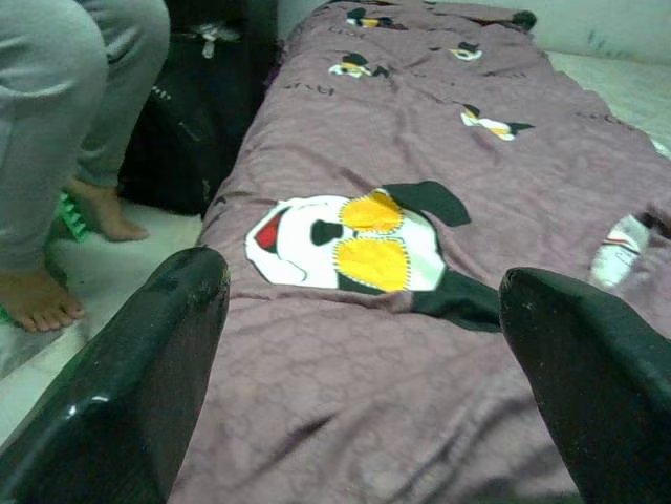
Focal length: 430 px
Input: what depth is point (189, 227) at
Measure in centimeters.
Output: approx. 111.1 cm
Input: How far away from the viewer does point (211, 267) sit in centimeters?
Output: approx. 9.0 cm
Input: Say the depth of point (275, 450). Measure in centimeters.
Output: approx. 21.9 cm
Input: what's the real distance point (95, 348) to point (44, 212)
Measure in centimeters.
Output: approx. 74.9 cm
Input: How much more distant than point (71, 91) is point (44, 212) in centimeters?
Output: approx. 11.5 cm
